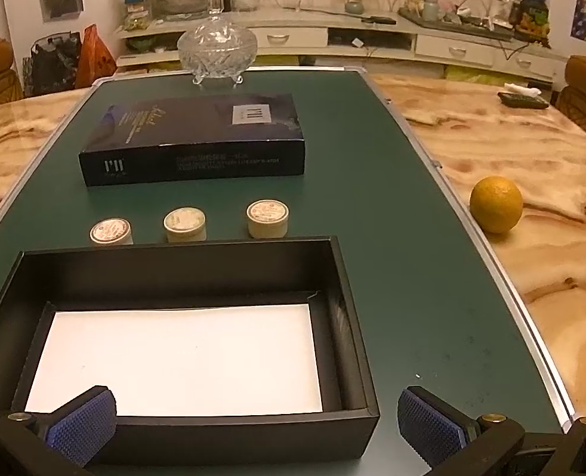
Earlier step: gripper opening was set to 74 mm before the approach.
Which of the surface at (x=236, y=107) and the surface at (x=526, y=84) is at the greater distance from the camera? Answer: the surface at (x=526, y=84)
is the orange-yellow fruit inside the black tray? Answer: No, it's outside it.
Distance of the dark box at pixel (x=193, y=136) from the lens? Round it. Spell it out. Answer: fifty-two centimetres
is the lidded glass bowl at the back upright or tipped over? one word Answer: Upright
How far away does the surface at (x=60, y=32) sit from the point where this was shot? Round it. Spell it out. Answer: one hundred ninety-nine centimetres
Check which of the surface at (x=348, y=241) and the surface at (x=203, y=123) is farther from the camera. Answer: the surface at (x=203, y=123)
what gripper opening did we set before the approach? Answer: 74 mm
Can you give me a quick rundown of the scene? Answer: A dark green tabletop holds an open black tray with a white bottom, three small round pieces behind it, a flat dark box and a lidded glass bowl. A round orange-yellow fruit sits by the right edge. Behind the table there's a low white cabinet with drawers and assorted items on it.
